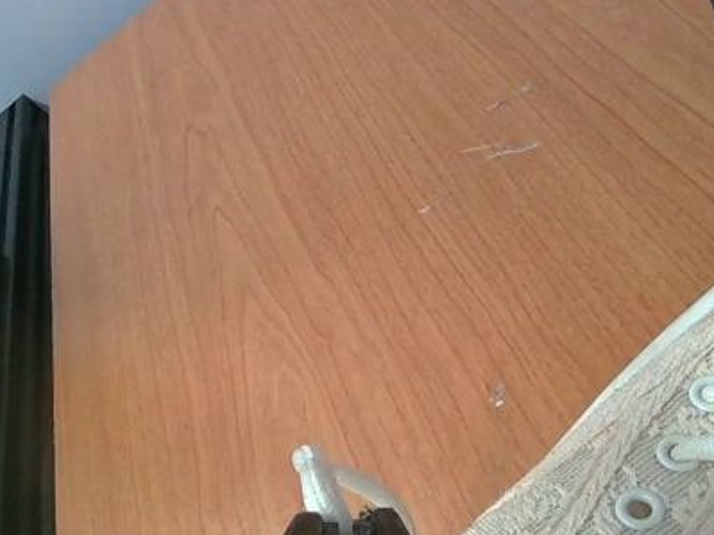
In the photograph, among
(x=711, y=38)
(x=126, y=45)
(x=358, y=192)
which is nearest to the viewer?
(x=711, y=38)

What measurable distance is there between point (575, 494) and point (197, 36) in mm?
432

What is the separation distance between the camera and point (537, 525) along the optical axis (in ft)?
0.46

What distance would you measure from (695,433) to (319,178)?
0.737 feet

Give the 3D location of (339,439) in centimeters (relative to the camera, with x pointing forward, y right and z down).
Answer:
(25.2, -0.7, 6.3)

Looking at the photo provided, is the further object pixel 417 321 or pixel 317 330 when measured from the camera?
pixel 317 330

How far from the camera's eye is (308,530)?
0.261ft

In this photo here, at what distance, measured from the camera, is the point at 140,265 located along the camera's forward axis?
0.38m

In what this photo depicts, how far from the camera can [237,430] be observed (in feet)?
0.92

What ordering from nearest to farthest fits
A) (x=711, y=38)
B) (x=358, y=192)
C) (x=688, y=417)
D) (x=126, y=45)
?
(x=688, y=417) → (x=711, y=38) → (x=358, y=192) → (x=126, y=45)

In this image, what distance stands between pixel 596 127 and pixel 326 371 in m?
0.14

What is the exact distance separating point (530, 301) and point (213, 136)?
23.5 centimetres

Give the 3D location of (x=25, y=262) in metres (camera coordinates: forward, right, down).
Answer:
(0.465, -0.223, -0.003)

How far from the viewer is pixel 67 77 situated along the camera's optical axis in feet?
1.92

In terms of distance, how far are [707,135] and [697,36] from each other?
0.156ft

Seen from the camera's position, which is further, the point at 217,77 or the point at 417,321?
the point at 217,77

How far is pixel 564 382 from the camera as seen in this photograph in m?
0.22

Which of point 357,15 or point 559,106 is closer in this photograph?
point 559,106

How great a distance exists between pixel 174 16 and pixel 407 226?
0.34 metres

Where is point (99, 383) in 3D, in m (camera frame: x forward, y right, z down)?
(0.344, -0.129, 0.058)

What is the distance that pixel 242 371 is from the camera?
0.970 ft

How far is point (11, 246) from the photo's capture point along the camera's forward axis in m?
0.47

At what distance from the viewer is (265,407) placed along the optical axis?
279 mm
